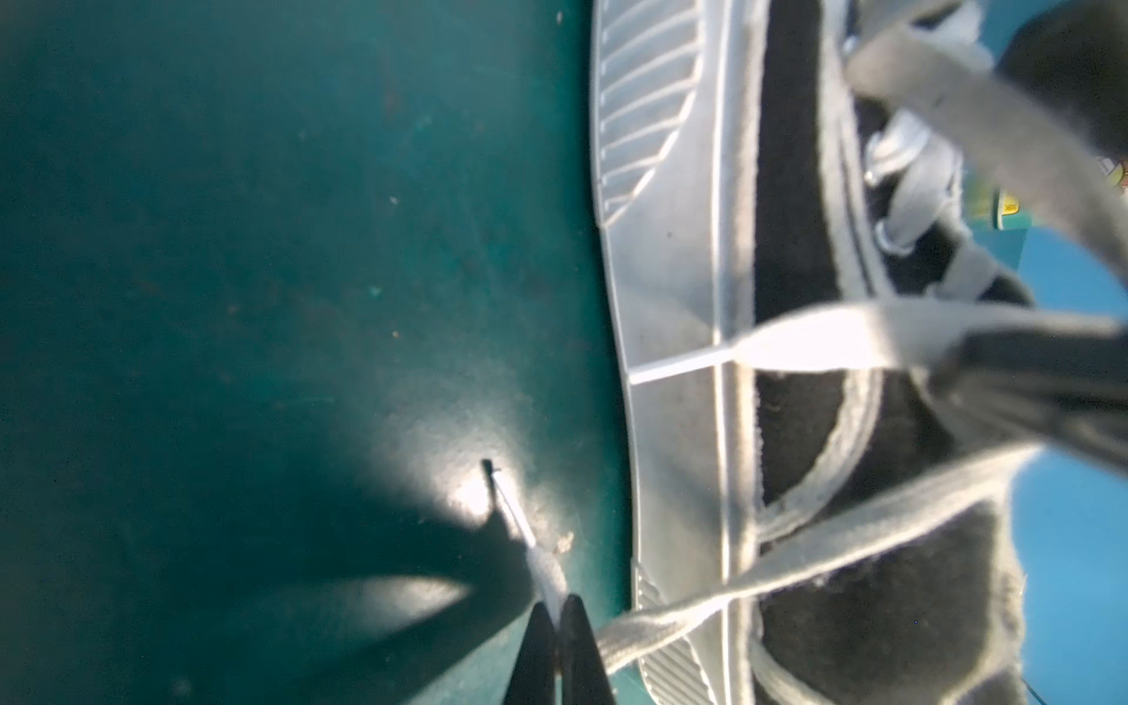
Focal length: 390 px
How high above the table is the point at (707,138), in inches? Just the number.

1.1

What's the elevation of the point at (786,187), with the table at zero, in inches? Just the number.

1.5

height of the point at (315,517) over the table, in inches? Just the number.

0.0

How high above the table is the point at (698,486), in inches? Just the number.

1.0

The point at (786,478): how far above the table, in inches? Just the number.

1.6

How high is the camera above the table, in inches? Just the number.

2.8

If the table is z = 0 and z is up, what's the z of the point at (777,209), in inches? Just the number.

1.4

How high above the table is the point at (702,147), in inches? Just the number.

1.1

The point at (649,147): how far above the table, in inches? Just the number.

0.7

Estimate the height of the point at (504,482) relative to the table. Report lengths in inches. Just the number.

0.0

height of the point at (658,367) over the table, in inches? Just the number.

0.7

